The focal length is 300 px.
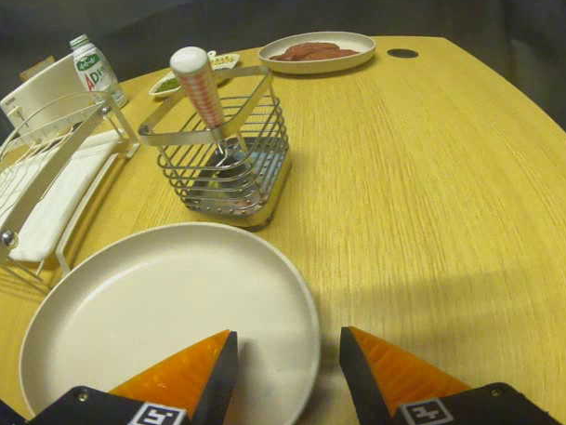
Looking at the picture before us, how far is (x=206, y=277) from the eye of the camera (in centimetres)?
20.1

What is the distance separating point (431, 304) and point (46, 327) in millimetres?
285

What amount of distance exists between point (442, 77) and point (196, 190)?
0.37 m

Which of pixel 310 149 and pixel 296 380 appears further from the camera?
pixel 310 149

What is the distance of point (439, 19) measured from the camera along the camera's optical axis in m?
0.57

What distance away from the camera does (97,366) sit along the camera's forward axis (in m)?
0.16

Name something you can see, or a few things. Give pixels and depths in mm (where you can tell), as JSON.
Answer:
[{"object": "white dish rack", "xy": [21, 185]}, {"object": "cream plate", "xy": [156, 315], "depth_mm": 187}, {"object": "small dish", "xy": [163, 87], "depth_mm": 470}, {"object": "wooden table", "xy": [458, 222], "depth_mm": 198}, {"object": "bottle", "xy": [96, 69], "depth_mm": 408}, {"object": "wire basket", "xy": [226, 157]}]

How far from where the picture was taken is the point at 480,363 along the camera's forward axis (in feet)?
0.42

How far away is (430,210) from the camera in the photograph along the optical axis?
0.690ft

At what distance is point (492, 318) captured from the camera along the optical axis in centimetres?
14.6

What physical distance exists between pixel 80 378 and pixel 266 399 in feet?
0.48

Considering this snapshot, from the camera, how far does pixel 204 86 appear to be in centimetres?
11.8

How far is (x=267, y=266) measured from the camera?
0.19 m

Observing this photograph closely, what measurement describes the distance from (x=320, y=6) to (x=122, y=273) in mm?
772

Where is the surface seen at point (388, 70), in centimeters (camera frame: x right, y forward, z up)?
(15.4, 38.2, 24.0)

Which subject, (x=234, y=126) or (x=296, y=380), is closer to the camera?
(x=296, y=380)

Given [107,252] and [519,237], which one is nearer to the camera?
[519,237]

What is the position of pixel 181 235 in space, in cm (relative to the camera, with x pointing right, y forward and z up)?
(-7.4, 21.4, -1.9)
